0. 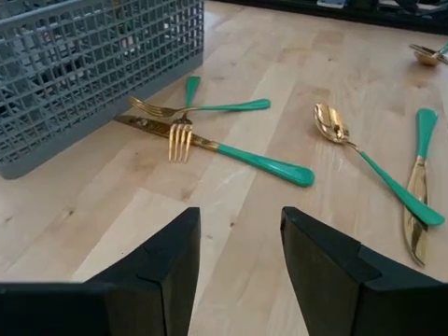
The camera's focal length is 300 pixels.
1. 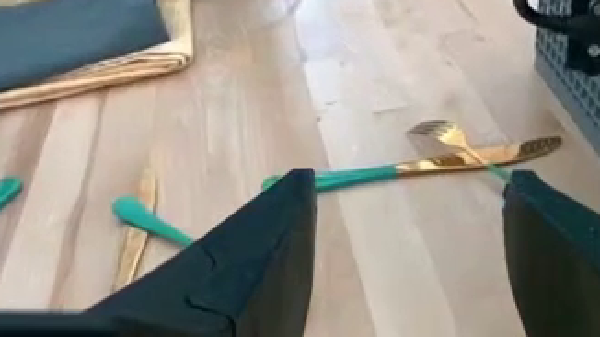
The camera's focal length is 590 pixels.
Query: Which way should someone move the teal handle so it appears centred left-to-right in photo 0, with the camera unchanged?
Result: Left.
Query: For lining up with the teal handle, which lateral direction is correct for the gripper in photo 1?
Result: Left.
